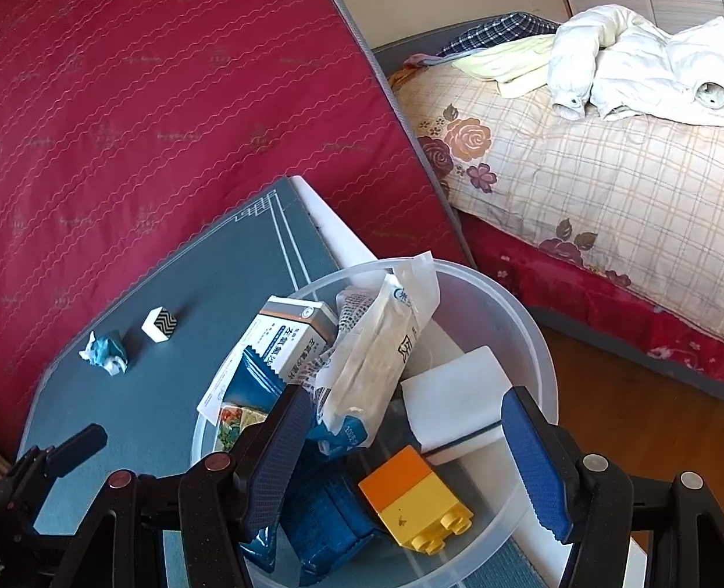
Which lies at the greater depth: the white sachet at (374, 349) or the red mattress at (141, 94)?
the red mattress

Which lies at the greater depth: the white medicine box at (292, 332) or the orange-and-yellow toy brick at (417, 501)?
the white medicine box

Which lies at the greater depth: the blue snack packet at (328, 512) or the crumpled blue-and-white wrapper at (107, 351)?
the crumpled blue-and-white wrapper

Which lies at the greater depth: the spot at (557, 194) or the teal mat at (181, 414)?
the spot at (557, 194)

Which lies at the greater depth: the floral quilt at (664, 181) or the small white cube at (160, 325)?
the floral quilt

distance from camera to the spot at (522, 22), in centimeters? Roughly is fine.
78 centimeters

